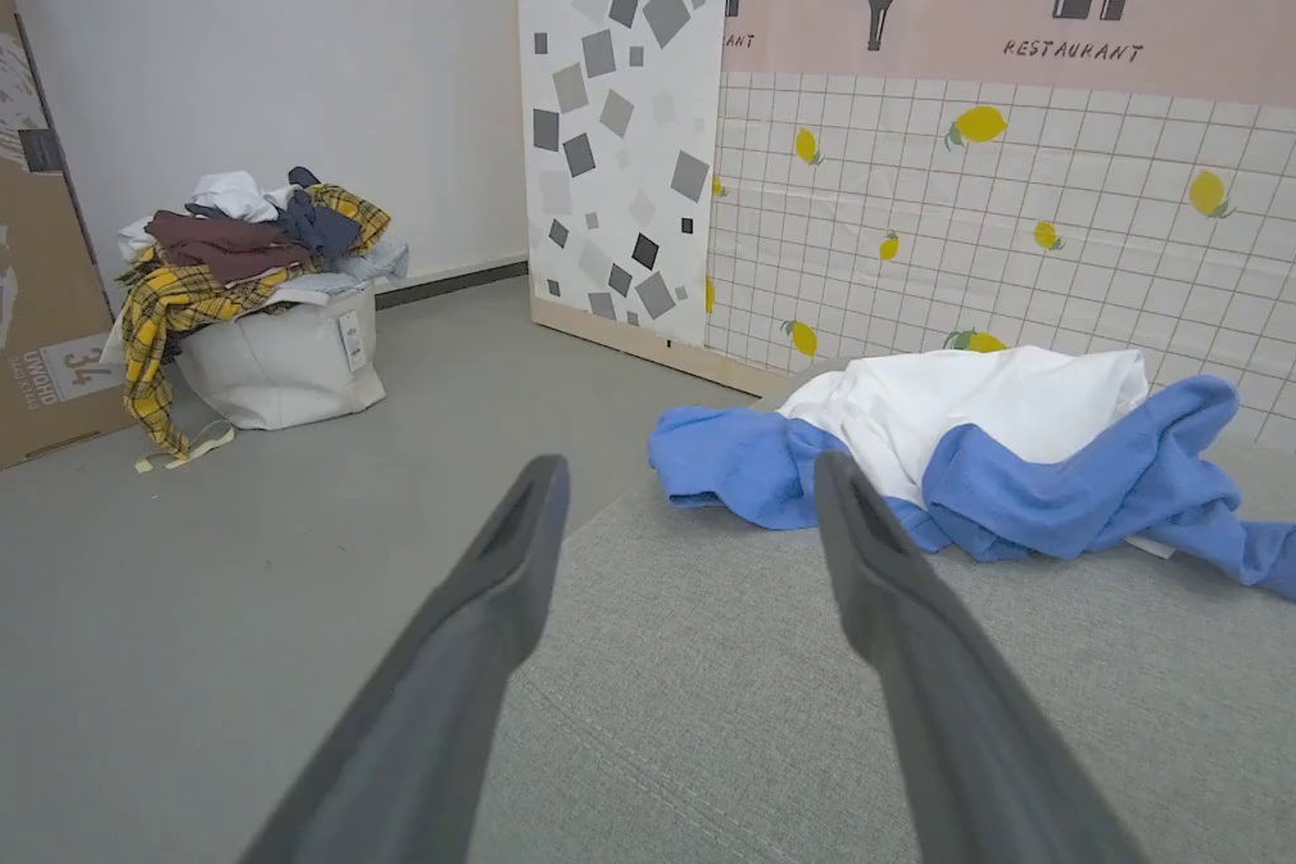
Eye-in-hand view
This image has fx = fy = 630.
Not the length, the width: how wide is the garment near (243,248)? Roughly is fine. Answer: 0.10 meters
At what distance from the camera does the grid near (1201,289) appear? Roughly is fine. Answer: 0.85 meters
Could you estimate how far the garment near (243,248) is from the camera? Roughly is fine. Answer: 1.01 meters
